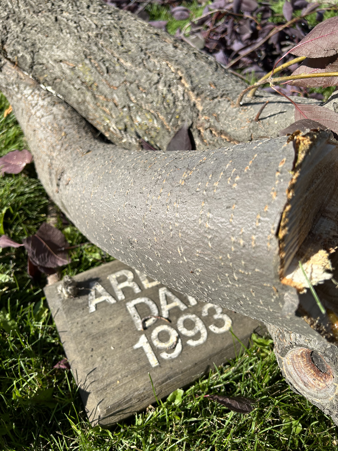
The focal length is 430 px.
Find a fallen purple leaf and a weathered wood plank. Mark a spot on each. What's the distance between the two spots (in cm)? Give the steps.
Fallen purple leaf: pixel (47, 247), depth ≈ 54.5 cm
Weathered wood plank: pixel (134, 348), depth ≈ 45.6 cm
Offset in the image plane ≈ 15.7 cm
Depth offset = 54.5 - 45.6 = 8.9 cm
Distance = √(offset in the image plane² + depth offset²) = √(15.7² + 8.9²) = 18.0 cm
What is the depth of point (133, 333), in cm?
46.7
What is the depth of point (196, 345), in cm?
46.0
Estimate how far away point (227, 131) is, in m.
0.445
